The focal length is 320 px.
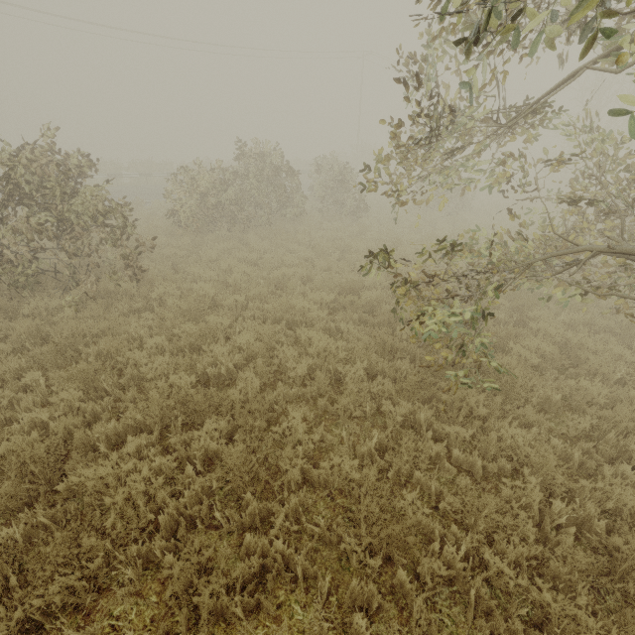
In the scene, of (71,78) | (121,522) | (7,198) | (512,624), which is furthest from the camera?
(71,78)

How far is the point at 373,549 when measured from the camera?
312 cm

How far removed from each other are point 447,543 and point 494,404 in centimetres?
246

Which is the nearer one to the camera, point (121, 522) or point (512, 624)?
point (512, 624)

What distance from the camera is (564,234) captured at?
6441mm

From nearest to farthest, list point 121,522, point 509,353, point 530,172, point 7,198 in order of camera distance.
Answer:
point 121,522
point 509,353
point 7,198
point 530,172

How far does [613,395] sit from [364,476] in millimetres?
4645

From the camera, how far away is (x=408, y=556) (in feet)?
10.2

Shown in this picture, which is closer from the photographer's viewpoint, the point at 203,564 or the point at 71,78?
the point at 203,564

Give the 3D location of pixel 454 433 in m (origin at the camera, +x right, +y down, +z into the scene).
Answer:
(2.06, 1.73, 4.76)

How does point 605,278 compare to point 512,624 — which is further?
point 605,278

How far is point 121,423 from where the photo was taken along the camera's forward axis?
451 cm

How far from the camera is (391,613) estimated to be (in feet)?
9.82

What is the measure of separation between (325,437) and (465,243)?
373cm

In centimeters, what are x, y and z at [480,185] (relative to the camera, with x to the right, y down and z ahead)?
(1443, -1171, 2808)

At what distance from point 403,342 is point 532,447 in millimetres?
2658

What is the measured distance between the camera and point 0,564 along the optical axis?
10.1ft

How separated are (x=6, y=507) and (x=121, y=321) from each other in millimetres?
3502

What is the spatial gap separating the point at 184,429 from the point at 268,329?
2.52 meters

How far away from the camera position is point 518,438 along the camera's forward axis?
14.3ft

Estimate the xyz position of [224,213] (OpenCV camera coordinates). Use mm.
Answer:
(-4018, -4490, 13750)
